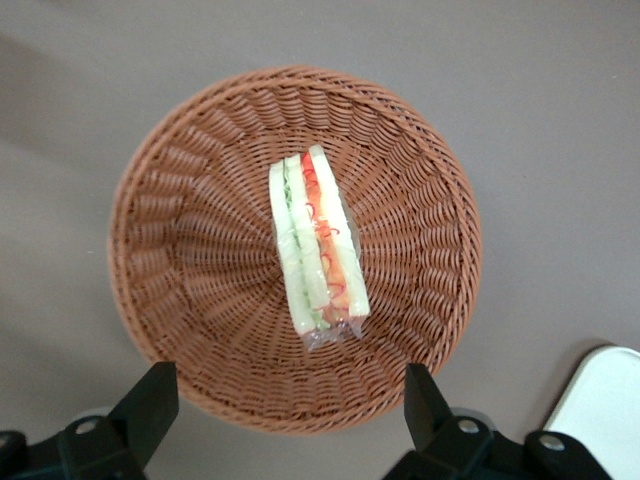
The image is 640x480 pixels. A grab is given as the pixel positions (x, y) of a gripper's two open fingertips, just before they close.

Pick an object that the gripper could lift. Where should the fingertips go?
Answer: [[266, 285], [376, 244]]

